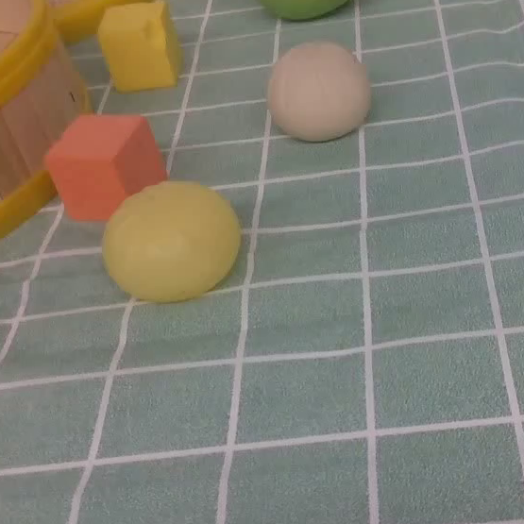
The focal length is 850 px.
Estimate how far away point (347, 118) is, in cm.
40.7
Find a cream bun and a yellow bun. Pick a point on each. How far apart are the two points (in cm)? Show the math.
Cream bun: at (317, 91), depth ≈ 39.8 cm
Yellow bun: at (172, 242), depth ≈ 33.0 cm
Difference in the image plane ≈ 9.4 cm
Depth difference = 39.8 − 33.0 = 6.8 cm
Total distance = √(difference in the image plane² + depth difference²) = √(9.4² + 6.8²) = 11.6 cm
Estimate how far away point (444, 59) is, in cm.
46.2
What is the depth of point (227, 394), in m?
0.312
